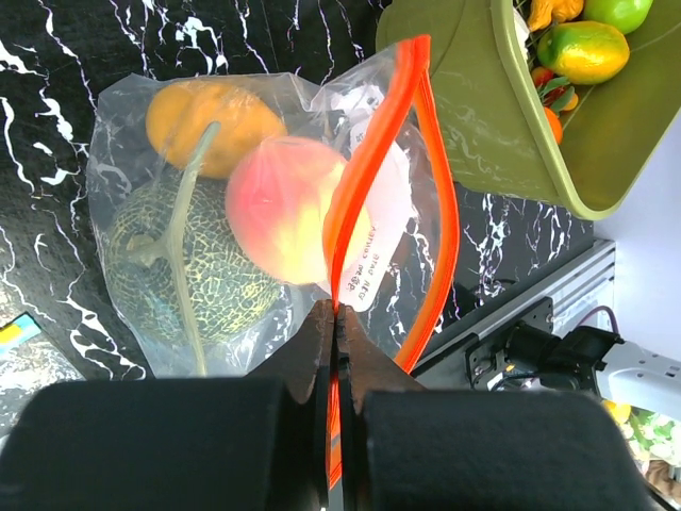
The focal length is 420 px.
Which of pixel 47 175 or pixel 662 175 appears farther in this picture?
pixel 662 175

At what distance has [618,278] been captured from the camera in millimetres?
792

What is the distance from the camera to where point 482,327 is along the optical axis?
59.2 centimetres

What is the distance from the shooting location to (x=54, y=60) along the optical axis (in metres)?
0.28

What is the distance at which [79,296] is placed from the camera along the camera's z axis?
0.31 metres

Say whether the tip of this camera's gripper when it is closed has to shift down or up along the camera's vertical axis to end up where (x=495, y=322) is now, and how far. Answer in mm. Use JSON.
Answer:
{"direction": "down", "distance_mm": 72}

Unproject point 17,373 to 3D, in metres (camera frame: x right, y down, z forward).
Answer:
(-0.238, 0.083, 0.301)

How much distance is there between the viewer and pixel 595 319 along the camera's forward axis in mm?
787

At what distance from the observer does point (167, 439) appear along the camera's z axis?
0.03 meters

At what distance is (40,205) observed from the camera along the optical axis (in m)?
0.29

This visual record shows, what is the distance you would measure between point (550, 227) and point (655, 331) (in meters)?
0.35

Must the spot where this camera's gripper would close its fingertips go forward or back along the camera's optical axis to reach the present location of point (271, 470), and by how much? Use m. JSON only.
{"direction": "back", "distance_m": 0.112}

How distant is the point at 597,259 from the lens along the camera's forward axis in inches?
29.21

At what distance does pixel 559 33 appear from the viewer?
465mm

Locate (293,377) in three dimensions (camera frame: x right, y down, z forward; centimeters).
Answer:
(-1.0, 2.3, 8.2)

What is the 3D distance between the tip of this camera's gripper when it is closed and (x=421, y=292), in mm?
379

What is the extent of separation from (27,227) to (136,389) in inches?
12.87

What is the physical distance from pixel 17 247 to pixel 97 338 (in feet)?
0.29

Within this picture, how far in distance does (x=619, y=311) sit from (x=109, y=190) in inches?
35.48

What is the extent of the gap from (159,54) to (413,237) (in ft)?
1.03

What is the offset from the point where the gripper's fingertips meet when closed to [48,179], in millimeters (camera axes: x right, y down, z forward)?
(-205, -76, 140)

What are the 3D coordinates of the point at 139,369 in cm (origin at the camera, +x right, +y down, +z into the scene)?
(-17.1, 9.4, 34.9)

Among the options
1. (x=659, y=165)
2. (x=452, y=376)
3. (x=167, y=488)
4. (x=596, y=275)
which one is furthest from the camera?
(x=596, y=275)

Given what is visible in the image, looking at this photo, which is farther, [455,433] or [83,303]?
[83,303]

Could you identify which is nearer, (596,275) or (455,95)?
(455,95)

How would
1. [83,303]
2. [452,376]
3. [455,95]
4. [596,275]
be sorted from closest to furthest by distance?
[83,303] < [455,95] < [452,376] < [596,275]

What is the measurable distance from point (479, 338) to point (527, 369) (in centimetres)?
8.5
